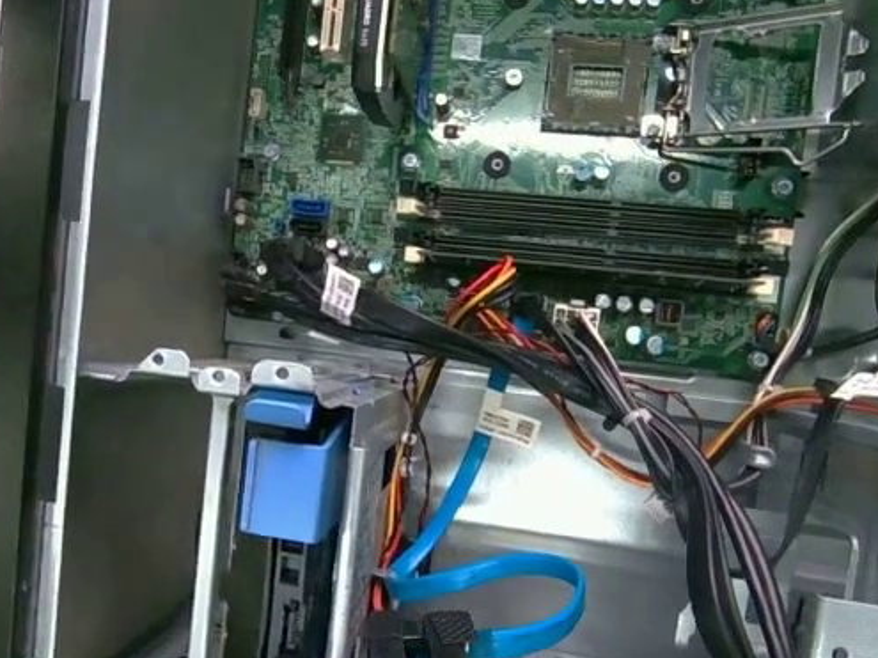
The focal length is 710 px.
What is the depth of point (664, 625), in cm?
32.2
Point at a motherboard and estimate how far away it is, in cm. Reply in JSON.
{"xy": [467, 103], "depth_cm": 31.4}
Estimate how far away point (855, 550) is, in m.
0.210
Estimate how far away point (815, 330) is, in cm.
28.6
